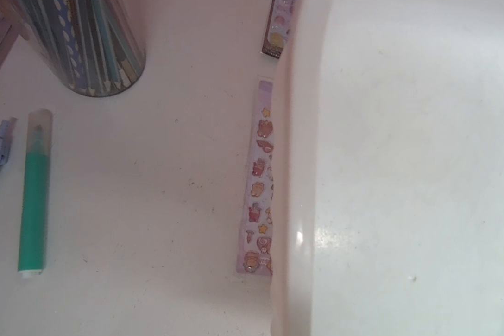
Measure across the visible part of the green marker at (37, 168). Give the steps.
Actual size ≈ 14.0 cm
Edges: (31, 272), (41, 109)
Apparent size = √((41 - 31)² + (272 - 109)²) = 163 px
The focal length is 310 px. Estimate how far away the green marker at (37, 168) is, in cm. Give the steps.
Depth = focal length × actual size / apparent size = 310 × 14.0 / 163 = 26.6 cm
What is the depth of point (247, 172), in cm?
31.3
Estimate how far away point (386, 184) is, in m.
0.143
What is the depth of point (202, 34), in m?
0.339
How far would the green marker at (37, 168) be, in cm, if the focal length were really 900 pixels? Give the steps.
Depth = focal length × actual size / apparent size = 900 × 14.0 / 163 = 77.3 cm
